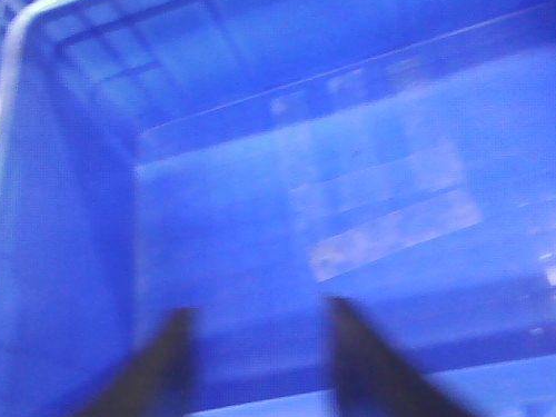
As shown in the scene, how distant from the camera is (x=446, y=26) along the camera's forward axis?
46.3cm

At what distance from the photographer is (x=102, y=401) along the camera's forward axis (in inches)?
4.04

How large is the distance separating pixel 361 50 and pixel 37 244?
30.5 centimetres

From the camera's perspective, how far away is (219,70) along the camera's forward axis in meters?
0.473

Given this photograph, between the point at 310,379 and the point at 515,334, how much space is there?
140mm

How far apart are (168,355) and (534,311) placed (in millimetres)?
322

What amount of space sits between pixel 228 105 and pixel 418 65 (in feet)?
0.566

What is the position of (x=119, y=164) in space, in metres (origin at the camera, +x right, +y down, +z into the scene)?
(-0.144, -0.040, 0.490)

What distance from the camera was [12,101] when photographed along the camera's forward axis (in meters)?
0.369

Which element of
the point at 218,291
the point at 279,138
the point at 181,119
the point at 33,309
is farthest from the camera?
the point at 181,119

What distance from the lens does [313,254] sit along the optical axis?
43.4cm

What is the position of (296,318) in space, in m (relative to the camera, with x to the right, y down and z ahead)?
(0.014, 0.083, 0.418)

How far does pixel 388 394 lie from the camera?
0.104m

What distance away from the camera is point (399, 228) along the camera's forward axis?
423 millimetres

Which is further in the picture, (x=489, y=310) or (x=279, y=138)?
(x=279, y=138)

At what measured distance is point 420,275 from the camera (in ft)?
1.332

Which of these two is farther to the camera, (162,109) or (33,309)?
(162,109)

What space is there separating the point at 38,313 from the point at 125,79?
220mm

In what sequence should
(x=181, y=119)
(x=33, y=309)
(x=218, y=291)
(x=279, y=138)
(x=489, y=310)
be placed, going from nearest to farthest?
(x=33, y=309) → (x=489, y=310) → (x=218, y=291) → (x=279, y=138) → (x=181, y=119)

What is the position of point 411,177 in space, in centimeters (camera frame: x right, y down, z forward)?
(10.4, -2.4, 43.4)

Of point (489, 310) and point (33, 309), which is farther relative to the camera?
point (489, 310)

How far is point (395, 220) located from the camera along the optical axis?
42.6cm

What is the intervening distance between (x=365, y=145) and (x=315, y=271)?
11.4cm
